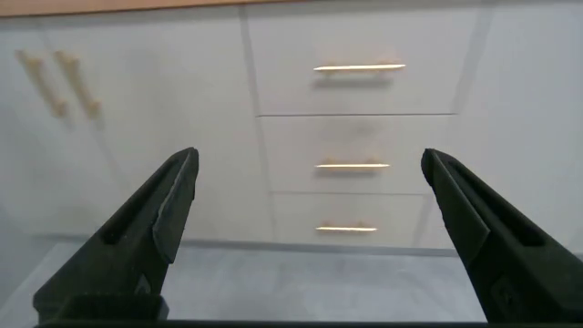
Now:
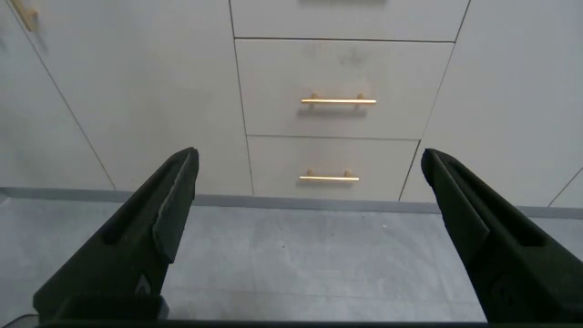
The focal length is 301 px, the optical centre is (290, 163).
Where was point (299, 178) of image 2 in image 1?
[316, 229]
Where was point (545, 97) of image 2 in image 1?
[546, 157]
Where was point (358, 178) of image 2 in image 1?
[374, 228]
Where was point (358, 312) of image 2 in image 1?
out of view
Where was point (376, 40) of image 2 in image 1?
[384, 115]
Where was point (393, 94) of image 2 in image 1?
[401, 157]
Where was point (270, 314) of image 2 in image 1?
out of view
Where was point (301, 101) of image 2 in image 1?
[318, 165]
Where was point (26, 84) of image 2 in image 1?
[83, 153]
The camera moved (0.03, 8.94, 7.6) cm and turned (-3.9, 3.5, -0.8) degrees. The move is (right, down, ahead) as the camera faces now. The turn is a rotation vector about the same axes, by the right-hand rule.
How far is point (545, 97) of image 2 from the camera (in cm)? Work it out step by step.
Same point in image 1: (546, 157)
Lens distortion: small
Corrected for the turn = (546, 157) rotated by (3.9, -3.5, 0.8) degrees = (517, 141)
Disparity in y = 141 - 97 = 44 px
Pixels from centre = 141 - 163 = -22 px
Depth = (focal length × move down - pixels from centre × move ahead) / disparity = (301 × 8.94 - (-22) × 7.6) / 44 = (2690.94 - (-167.2)) / 44 = 2858.14 / 44 = 65.0 cm
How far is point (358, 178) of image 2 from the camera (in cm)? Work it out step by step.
Same point in image 1: (374, 228)
Lens distortion: small
Corrected for the turn = (374, 228) rotated by (3.9, -3.5, 0.8) degrees = (353, 207)
Disparity in y = 207 - 178 = 29 px
Pixels from centre = 207 - 163 = 44 px
Depth = (focal length × move down - pixels from centre × move ahead) / disparity = (301 × 8.94 - 44 × 7.6) / 29 = (2690.94 - 334.4) / 29 = 2356.54 / 29 = 81.3 cm
